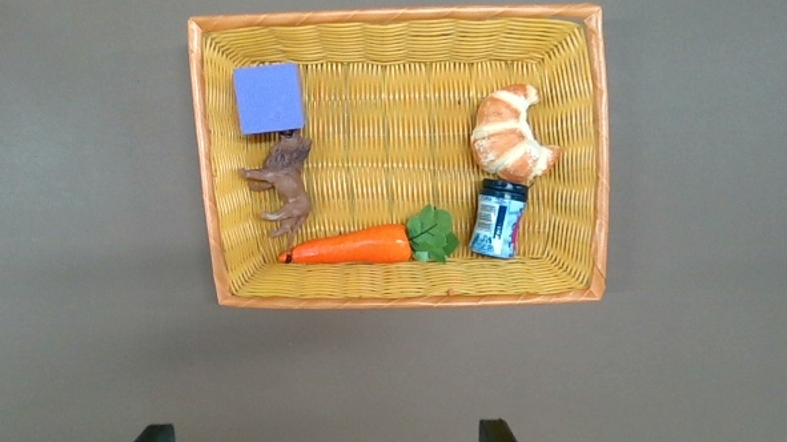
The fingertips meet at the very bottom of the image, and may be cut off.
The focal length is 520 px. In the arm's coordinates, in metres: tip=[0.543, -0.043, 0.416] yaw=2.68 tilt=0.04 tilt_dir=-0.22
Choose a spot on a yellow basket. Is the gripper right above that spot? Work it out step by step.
Yellow basket: at (402, 17)
Spot straight below the gripper: (366, 252)
Error right in the image ≈ 0.038 m
Error up in the image ≈ 0.224 m
Image right, in the arm's axes = (cos(yaw), sin(yaw)) = (cos(2.68), sin(2.68)) = (-0.895, 0.445)
Image up, in the arm's axes = (-sin(yaw), cos(yaw)) = (-0.445, -0.895)
Move = error right × image right + error up × image up = 0.038 × (-0.895, 0.445) + 0.224 × (-0.445, -0.895) = (-0.134, -0.184) m
Target = tip + move = (0.543, -0.043) + (-0.134, -0.184) = (0.409, -0.227) m
Length of the move = √((-0.134)² + (-0.184)²) = 0.228 m
Lined up (within 0.02 m)? 0.228 ≥ 0.02, so no
